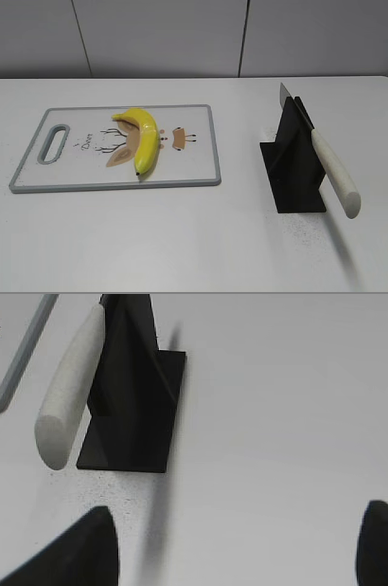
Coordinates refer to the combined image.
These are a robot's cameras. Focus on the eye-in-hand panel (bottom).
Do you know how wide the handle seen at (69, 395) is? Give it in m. 0.021
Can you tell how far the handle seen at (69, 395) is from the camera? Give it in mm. 269
